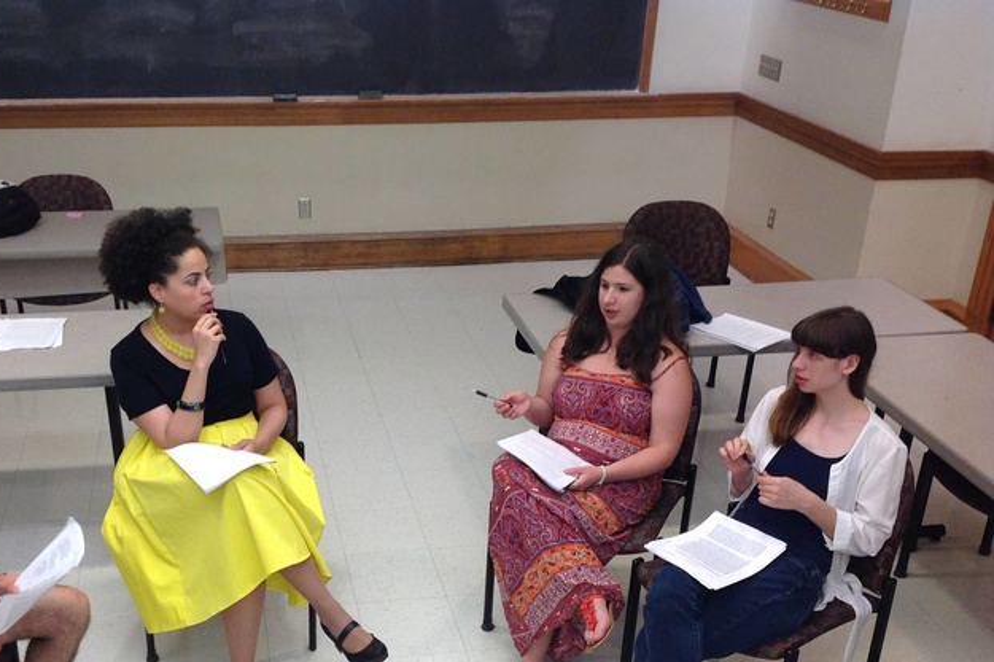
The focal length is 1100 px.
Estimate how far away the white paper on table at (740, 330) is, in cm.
340.6
